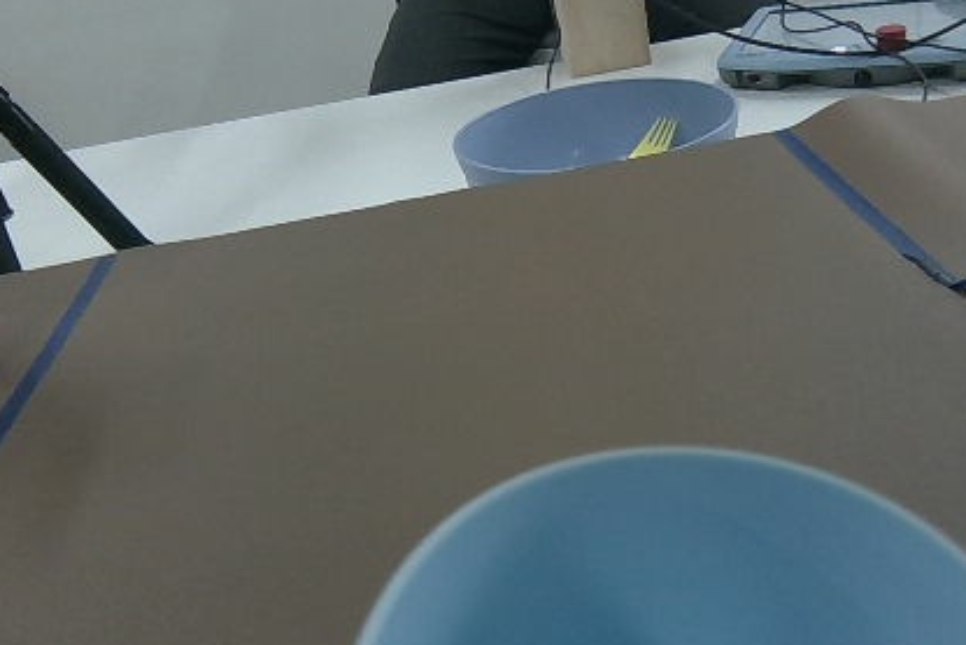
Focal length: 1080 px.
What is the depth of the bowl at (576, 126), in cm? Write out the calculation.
Real span ≈ 19.5 cm
Edge pixels: (454, 150), (731, 97)
Apparent span = √((731 - 454)² + (150 - 97)²) = 282 px
Depth = focal length · real span / apparent span = 1080 · 19.5 / 282 = 74.7 cm
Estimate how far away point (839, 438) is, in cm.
36.9
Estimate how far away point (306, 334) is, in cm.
49.8
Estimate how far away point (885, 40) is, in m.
1.013
